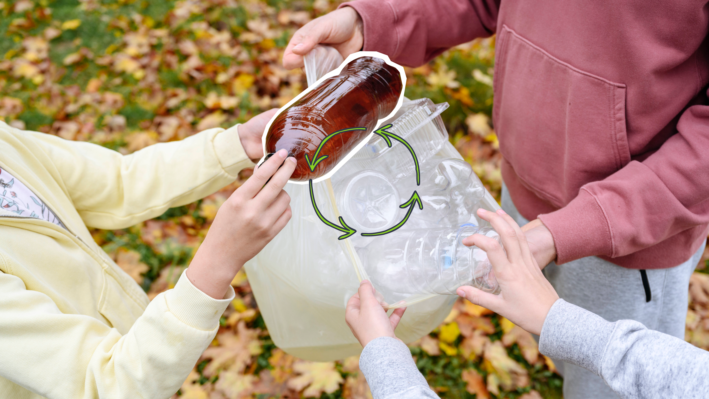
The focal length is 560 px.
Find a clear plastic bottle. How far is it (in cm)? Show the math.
Position in the image: (428, 262)
Endpoints: (363, 265), (488, 260)
Size in the image = √((488 - 363)² + (265 - 260)²) = 125 px
Actual size ≈ 17.6 cm
Distance from the camera = focal length · actual size / size in the image = 560 · 17.6 / 125 = 78.8 cm
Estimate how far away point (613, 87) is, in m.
0.752
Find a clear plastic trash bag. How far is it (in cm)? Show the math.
Position in the image: (389, 258)
Endpoints: (281, 348), (447, 103)
Size in the image = √((447 - 281)² + (348 - 103)²) = 296 px
Actual size ≈ 44.2 cm
Distance from the camera = focal length · actual size / size in the image = 560 · 44.2 / 296 = 83.6 cm
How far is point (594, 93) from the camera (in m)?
0.768
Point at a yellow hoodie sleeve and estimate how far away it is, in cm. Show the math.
Position in the image: (144, 174)
Endpoints: (63, 182), (252, 163)
Size in the image = √((252 - 63)² + (182 - 163)²) = 190 px
Actual size ≈ 30.7 cm
Distance from the camera = focal length · actual size / size in the image = 560 · 30.7 / 190 = 90.5 cm
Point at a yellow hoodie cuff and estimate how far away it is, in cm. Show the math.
Position in the image: (195, 304)
Endpoints: (165, 293), (221, 314)
Size in the image = √((221 - 165)² + (314 - 293)²) = 60 px
Actual size ≈ 7.4 cm
Distance from the camera = focal length · actual size / size in the image = 560 · 7.4 / 60 = 69.1 cm
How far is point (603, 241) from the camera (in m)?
0.755
